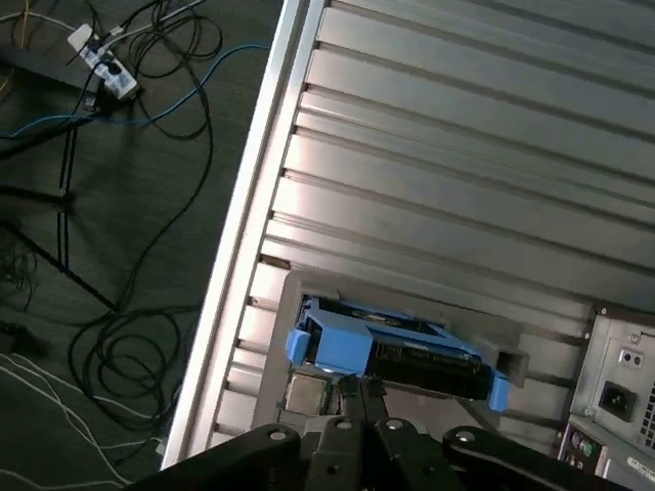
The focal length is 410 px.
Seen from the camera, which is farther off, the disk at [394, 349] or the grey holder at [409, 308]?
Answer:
the grey holder
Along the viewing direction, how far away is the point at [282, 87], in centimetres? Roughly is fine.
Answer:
37 centimetres
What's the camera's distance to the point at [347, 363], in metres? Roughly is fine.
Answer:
0.21 metres
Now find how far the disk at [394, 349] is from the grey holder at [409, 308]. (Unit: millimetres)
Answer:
150 millimetres
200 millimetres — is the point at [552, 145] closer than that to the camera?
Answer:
nope
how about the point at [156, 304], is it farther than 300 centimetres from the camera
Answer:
nope
